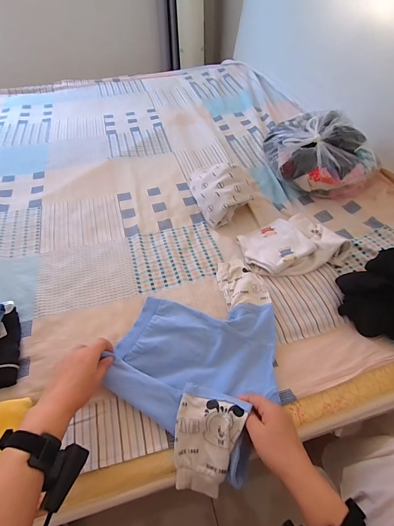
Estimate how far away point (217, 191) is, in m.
0.738
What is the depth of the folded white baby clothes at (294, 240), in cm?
66.7
